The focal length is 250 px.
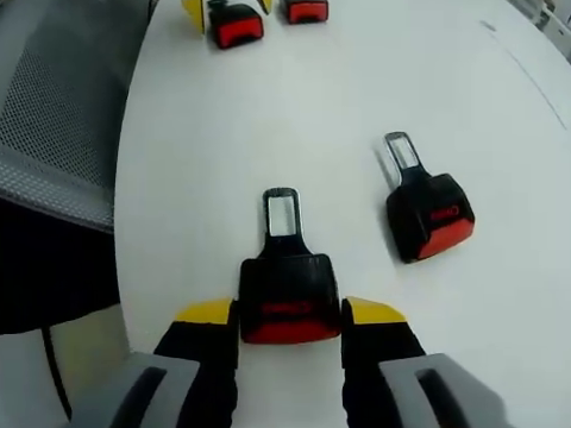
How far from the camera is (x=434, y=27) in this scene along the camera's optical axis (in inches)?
10.08

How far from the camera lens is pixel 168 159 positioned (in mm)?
171

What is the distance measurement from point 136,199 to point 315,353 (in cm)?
15.8

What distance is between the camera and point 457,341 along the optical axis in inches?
4.93

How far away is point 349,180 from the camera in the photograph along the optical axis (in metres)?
0.165

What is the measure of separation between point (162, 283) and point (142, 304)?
21mm

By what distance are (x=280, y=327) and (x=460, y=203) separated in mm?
126

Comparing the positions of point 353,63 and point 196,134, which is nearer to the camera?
point 196,134

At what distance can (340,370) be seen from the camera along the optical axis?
0.124 meters

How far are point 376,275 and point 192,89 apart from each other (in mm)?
211

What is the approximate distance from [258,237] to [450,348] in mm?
151

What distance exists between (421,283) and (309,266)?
0.079 m

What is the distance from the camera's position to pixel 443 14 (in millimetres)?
275

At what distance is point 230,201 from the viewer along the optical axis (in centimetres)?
16.0

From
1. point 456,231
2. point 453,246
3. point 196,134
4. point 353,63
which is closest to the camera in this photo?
point 456,231

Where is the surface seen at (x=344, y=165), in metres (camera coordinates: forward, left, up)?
(0.169, -0.041, 0.033)

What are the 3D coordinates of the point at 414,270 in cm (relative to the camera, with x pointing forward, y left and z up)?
(14.4, -8.3, -3.7)

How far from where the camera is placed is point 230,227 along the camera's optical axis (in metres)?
0.154

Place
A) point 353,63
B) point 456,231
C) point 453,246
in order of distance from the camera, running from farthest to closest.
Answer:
point 353,63
point 453,246
point 456,231

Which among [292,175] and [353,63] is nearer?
[292,175]

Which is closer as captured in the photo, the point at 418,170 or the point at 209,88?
the point at 418,170

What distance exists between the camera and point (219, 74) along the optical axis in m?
0.204

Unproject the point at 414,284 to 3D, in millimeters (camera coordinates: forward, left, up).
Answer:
(141, -82, -46)
